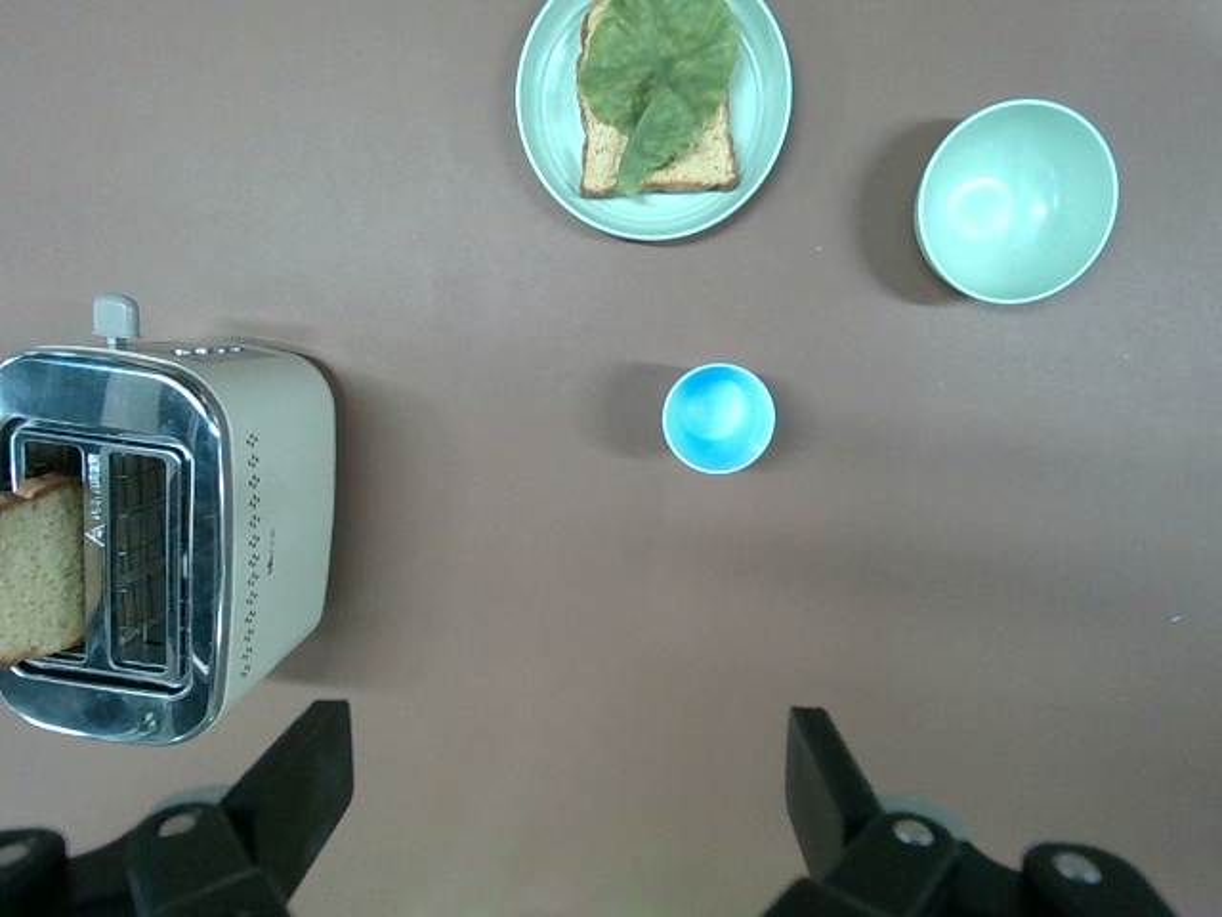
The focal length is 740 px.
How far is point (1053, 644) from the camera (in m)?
0.62
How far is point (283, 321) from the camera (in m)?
0.59
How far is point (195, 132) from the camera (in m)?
0.57
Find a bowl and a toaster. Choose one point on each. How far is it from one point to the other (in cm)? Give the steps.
Bowl: pixel (1020, 190), depth ≈ 53.8 cm
Toaster: pixel (197, 444), depth ≈ 42.9 cm
Offset in the image plane ≈ 57.3 cm
Depth offset = 53.8 − 42.9 = 10.9 cm
Straight-line distance = √(offset in the image plane² + depth offset²) = √(57.3² + 10.9²) = 58.3 cm
